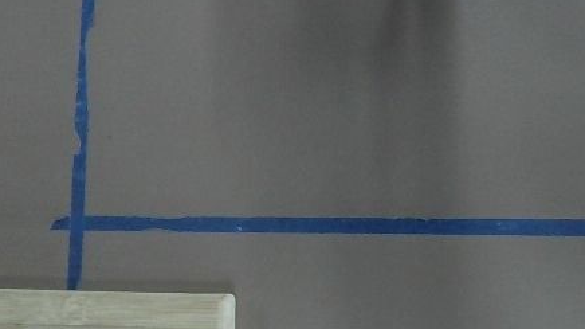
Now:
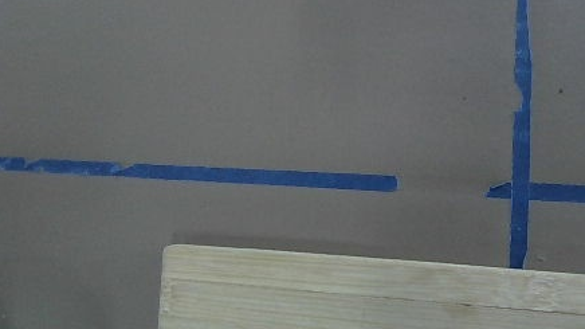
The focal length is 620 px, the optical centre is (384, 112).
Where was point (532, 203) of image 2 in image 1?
[85, 233]
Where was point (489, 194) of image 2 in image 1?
[52, 226]
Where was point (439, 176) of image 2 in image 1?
[13, 213]
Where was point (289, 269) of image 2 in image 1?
out of view
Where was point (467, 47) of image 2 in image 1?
[38, 100]
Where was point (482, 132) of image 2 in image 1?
[48, 173]
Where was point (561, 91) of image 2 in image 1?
[110, 137]
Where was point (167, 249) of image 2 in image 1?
out of view
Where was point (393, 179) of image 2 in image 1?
out of view
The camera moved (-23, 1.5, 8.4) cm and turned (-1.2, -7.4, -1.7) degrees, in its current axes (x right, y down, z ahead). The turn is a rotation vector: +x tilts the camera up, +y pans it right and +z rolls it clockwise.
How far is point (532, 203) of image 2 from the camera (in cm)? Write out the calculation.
Match in image 1: (85, 233)
Lens distortion: small
With the camera's turn undone = (85, 233) rotated by (1.2, 7.4, 1.7) degrees = (176, 206)
Disparity in x = 176 - 532 = -356 px
Pixels from centre = 176 - 384 = -208 px
Depth = (focal length * move right - pixels from centre * move ahead) / disparity = (620 * (-23) - (-208) * 8.4) / (-356) = (-14260 - (-1747.2)) / (-356) = -12512.8 / (-356) = 35.1 cm
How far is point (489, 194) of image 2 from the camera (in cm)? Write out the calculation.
Match in image 1: (52, 226)
Lens distortion: small
With the camera's turn undone = (52, 226) rotated by (1.2, 7.4, 1.7) degrees = (147, 198)
Disparity in x = 147 - 489 = -342 px
Pixels from centre = 147 - 384 = -237 px
Depth = (focal length * move right - pixels from centre * move ahead) / disparity = (620 * (-23) - (-237) * 8.4) / (-342) = (-14260 - (-1990.8)) / (-342) = -12269.2 / (-342) = 35.9 cm
